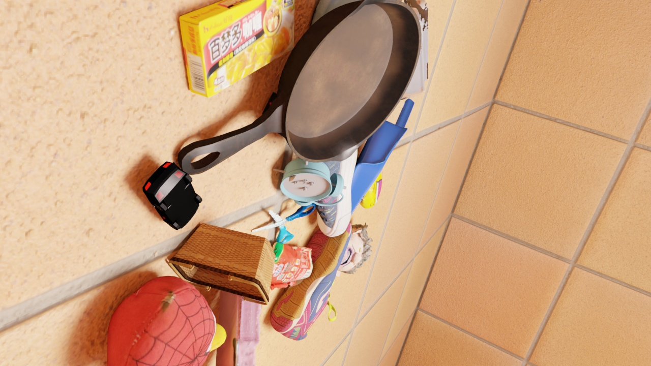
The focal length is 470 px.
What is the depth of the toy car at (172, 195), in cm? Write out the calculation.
Edge pixels: (152, 174), (194, 215)
Physical size ≈ 5.9 cm
Size in pixels = √((194 − 152)² + (215 − 174)²) = 59 px
Distance from the camera = focal length × physical size ÷ size in pixels = 470 × 5.9 ÷ 59 = 47.0 cm
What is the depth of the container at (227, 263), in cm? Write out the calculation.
Edge pixels: (167, 258), (270, 285)
Physical size ≈ 12.4 cm
Size in pixels = √((270 − 167)² + (285 − 258)²) = 106 px
Distance from the camera = focal length × physical size ÷ size in pixels = 470 × 12.4 ÷ 106 = 55.0 cm
